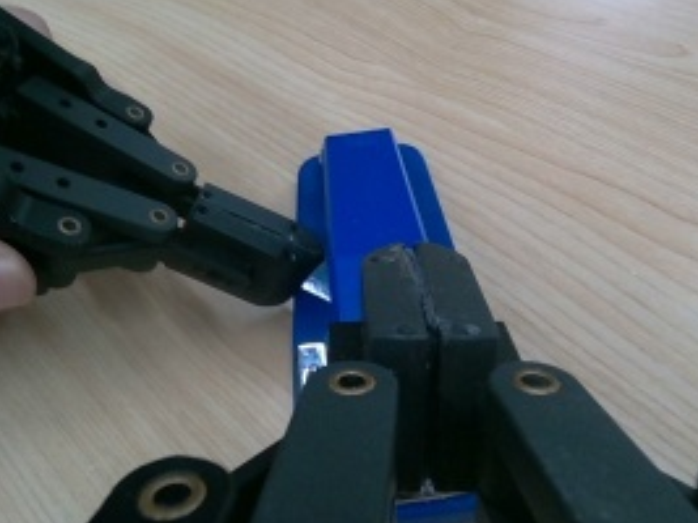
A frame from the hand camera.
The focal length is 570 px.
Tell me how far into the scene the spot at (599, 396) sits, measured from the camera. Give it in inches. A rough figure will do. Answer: Around 6in.
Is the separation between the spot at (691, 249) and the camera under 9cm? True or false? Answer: false
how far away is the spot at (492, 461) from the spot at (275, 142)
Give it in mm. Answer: Looks like 191mm.
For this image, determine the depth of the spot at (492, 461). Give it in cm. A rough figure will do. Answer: About 7cm from the camera.
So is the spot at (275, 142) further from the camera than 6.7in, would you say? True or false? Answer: true
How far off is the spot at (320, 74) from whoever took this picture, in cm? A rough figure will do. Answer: 27cm.
